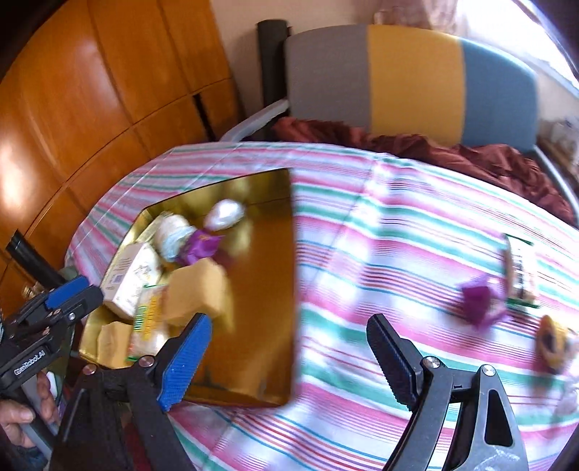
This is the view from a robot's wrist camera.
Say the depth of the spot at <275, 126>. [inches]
around 20 in
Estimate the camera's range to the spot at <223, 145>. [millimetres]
around 545 mm
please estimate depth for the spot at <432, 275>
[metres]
around 0.20 m
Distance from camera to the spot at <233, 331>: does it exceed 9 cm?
yes
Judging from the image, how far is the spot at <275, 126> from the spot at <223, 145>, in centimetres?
around 15 cm
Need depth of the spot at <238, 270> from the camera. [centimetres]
around 26 cm
